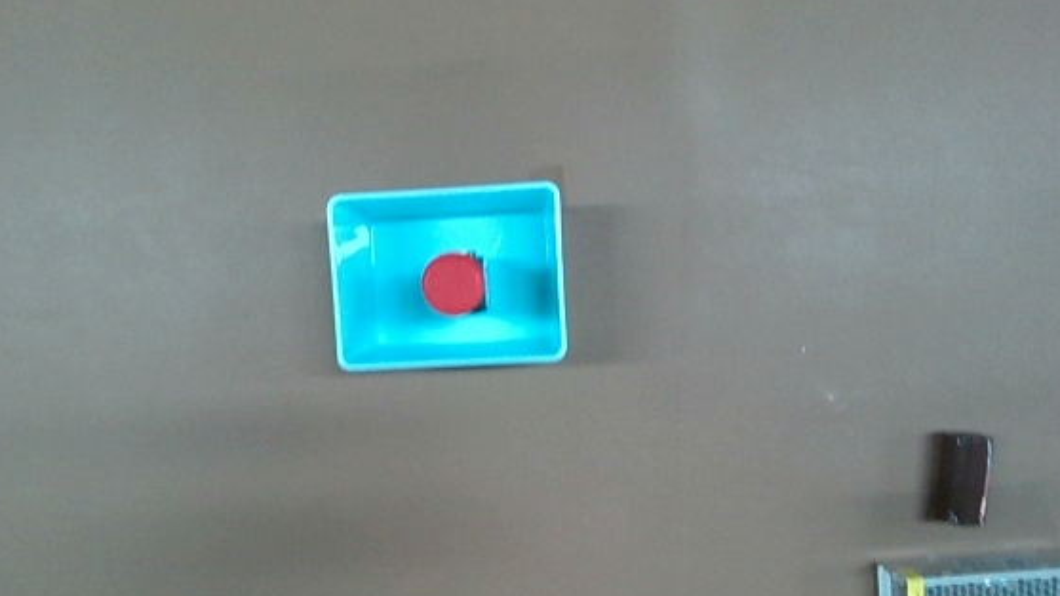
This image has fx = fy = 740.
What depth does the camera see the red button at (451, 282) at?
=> About 44.7 centimetres
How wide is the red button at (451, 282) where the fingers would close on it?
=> About 3.7 centimetres
